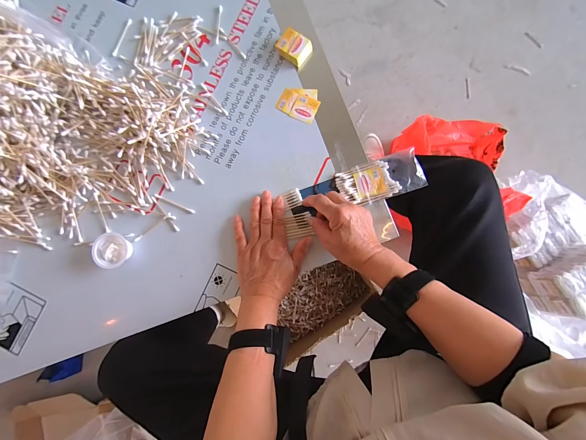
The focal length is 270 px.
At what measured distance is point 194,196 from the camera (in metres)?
0.442

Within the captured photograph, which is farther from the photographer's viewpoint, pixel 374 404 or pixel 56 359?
pixel 56 359

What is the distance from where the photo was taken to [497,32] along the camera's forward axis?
92.1cm

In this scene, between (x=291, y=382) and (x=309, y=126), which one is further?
(x=309, y=126)

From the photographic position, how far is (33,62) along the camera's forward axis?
1.225ft

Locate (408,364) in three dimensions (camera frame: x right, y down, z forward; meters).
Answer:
(0.139, 0.175, 0.325)

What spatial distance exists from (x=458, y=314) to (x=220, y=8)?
590 mm

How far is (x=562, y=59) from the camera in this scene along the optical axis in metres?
0.884

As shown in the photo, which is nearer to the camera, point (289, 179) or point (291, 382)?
point (291, 382)

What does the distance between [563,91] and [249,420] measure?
4.193ft

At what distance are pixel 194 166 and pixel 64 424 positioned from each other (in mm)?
1035

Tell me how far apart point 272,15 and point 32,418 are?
1283 millimetres

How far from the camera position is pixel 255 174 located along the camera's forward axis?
447 mm

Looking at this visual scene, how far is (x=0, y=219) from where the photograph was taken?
1.390ft

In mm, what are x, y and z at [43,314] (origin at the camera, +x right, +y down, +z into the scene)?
(-401, 152, 432)

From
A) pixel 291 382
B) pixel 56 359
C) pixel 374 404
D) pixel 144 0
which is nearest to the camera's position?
pixel 374 404

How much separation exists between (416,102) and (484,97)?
22.7cm

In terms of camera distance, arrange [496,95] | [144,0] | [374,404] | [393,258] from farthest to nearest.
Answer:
[496,95] > [144,0] > [393,258] > [374,404]

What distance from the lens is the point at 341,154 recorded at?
0.440 meters

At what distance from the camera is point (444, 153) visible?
81.7 centimetres

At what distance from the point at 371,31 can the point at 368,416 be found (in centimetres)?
111.3

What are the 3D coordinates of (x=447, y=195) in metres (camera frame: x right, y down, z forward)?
(0.244, -0.039, 0.424)

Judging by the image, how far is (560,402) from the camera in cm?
19.7
